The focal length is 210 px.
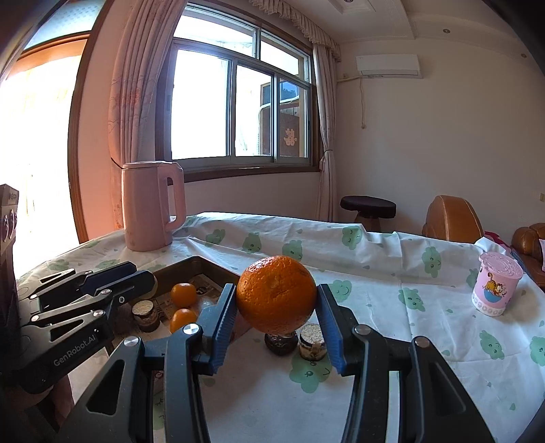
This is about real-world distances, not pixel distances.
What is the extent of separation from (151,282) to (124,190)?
0.395 metres

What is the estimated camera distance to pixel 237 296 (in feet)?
0.357

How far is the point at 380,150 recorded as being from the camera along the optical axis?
80.98 inches

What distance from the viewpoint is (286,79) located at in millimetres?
1700

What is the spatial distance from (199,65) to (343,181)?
2034 mm

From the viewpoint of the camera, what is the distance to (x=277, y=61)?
5.497 feet

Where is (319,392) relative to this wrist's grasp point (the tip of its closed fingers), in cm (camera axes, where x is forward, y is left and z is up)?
(2.3, -4.1, -11.2)

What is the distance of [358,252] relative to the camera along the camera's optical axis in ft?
1.228

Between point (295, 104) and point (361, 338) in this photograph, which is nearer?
point (361, 338)

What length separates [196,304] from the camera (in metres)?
0.276

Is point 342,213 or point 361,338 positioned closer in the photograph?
point 361,338

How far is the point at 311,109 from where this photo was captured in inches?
81.32

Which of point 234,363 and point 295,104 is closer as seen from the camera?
point 234,363

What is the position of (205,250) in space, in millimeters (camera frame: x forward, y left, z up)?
(431, 150, -35)

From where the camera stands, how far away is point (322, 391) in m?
0.154

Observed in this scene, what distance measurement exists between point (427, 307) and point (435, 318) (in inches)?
1.11

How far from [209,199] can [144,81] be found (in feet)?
2.968

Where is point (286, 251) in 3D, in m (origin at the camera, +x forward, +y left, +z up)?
(0.421, -0.024, -0.035)

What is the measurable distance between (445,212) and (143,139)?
1.802 m

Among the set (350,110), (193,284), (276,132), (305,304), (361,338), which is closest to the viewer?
(361,338)

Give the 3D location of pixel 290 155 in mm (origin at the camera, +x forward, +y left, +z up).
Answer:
(2106, -163, 843)

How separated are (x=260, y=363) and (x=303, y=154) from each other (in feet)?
7.611

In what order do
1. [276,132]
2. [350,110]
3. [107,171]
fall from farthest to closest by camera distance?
1. [350,110]
2. [276,132]
3. [107,171]

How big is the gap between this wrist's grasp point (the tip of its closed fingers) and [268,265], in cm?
2.6

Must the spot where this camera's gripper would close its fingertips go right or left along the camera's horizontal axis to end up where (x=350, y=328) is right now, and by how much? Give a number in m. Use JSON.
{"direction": "right", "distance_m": 0.031}

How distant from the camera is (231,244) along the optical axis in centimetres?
46.4

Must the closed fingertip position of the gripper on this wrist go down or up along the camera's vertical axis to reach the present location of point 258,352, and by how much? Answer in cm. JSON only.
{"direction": "down", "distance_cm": 9.3}
